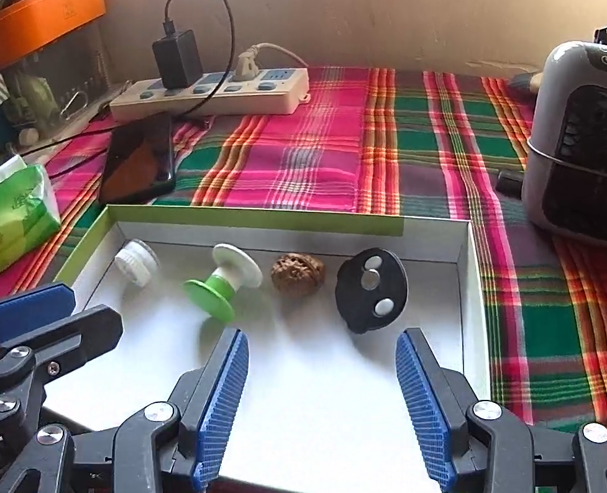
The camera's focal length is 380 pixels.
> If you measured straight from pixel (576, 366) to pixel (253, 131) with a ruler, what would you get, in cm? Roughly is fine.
Close to 33 cm.
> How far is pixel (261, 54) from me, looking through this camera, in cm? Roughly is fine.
I'd estimate 45 cm.
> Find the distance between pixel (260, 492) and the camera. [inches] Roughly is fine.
It's roughly 5 in from the lens.
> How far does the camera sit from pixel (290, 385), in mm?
Roughly 180 mm from the viewpoint.
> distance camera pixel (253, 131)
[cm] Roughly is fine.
Looks like 36 cm.
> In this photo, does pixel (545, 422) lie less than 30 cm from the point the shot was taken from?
yes
